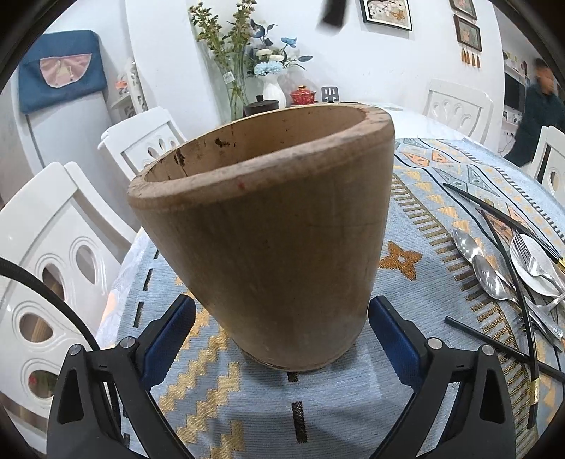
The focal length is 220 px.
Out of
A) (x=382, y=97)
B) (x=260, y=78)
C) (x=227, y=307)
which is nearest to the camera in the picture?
(x=227, y=307)

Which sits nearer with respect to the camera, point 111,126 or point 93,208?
point 93,208

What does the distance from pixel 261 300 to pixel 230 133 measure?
0.09m

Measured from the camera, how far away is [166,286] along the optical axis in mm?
176

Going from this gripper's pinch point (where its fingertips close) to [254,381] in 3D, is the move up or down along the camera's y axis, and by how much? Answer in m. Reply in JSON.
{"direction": "down", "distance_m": 0.055}

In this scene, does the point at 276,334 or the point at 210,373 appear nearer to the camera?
the point at 276,334

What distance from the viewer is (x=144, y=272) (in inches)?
7.53

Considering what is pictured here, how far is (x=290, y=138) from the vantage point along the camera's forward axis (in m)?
0.10

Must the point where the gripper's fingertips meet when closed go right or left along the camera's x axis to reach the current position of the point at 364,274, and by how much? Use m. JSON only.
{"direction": "right", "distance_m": 0.028}

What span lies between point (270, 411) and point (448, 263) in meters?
0.18

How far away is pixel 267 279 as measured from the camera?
0.171 ft

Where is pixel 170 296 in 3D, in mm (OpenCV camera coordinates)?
(-95, 52, 167)

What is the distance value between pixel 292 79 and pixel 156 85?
54.6 centimetres

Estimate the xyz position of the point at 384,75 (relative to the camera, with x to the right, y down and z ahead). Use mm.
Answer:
(485, -748, 724)

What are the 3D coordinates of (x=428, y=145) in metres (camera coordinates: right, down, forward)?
(0.320, -0.195, 0.361)

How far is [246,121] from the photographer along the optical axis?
10.0 cm

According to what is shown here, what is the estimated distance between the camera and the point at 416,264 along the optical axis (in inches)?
6.12

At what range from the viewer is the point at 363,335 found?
12.3 centimetres

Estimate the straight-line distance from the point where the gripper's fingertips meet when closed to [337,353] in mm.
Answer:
51

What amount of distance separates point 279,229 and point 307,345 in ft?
0.20

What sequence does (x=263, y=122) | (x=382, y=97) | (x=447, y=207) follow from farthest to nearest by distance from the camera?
(x=382, y=97) → (x=447, y=207) → (x=263, y=122)

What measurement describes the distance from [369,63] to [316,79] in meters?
0.28

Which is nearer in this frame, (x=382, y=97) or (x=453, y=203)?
(x=453, y=203)

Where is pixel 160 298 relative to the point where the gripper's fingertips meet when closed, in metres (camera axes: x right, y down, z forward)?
(-0.106, 0.020, 0.036)

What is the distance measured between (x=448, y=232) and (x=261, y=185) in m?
0.22

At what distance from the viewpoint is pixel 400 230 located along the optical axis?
18.7 cm

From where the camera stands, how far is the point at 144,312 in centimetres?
15.5
